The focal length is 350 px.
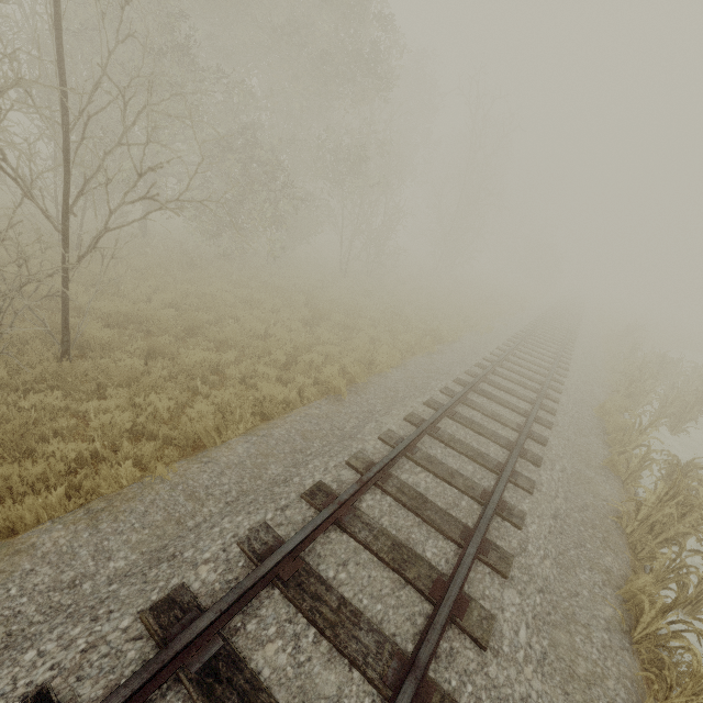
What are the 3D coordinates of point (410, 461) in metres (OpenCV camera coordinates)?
(0.97, 1.82, 5.80)

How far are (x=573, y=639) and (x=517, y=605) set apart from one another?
694mm

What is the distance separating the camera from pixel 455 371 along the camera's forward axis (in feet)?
33.1

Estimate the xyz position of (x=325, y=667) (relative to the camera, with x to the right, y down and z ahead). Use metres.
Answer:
(-0.22, 2.68, 2.98)

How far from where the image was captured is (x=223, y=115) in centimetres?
1370

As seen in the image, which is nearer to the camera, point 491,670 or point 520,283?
point 491,670

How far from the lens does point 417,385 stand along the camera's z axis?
897cm

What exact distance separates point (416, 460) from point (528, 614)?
2358 mm

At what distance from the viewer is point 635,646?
406 cm

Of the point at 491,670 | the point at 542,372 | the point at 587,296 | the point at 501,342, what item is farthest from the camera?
the point at 587,296

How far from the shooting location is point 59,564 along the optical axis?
10.8 ft

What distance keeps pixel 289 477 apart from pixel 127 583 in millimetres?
2087

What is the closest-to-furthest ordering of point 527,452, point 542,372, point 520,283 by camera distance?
1. point 527,452
2. point 542,372
3. point 520,283

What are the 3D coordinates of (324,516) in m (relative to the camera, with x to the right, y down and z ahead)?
(-0.31, 1.92, 4.09)

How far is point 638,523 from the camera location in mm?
5969

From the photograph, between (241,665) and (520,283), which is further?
(520,283)

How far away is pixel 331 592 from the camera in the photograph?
350 cm

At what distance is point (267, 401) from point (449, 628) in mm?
4474

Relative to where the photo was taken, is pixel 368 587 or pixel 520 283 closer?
pixel 368 587

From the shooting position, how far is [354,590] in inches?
143

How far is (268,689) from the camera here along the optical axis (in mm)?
2764

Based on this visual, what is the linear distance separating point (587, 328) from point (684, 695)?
25228 millimetres

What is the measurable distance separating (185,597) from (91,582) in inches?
36.0
